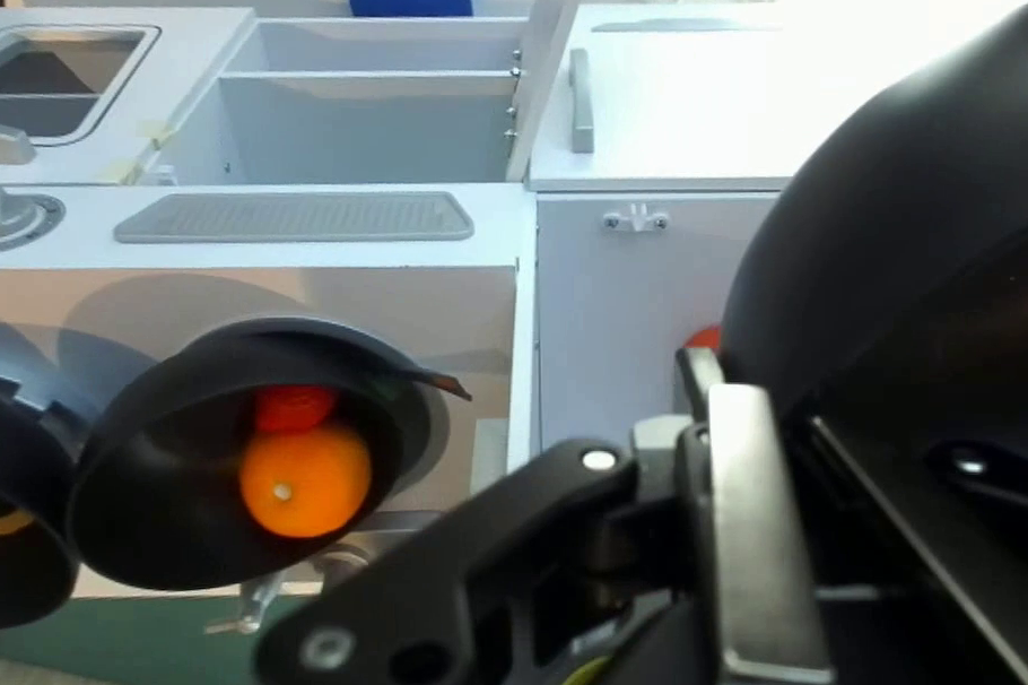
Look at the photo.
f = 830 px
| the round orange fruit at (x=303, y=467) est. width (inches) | 2.8 |
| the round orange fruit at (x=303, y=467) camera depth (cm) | 46.5 |
